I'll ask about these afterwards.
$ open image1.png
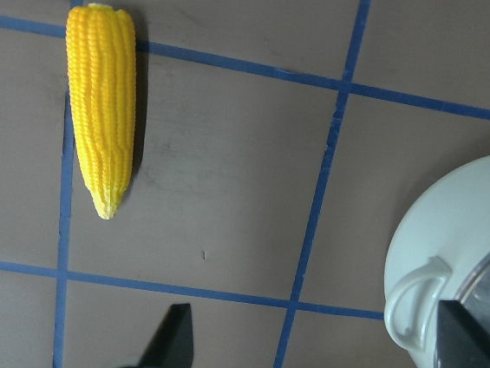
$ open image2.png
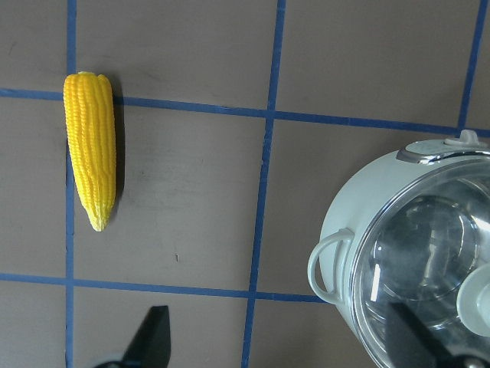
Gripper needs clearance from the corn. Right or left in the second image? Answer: right
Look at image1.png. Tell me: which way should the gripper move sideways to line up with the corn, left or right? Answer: left
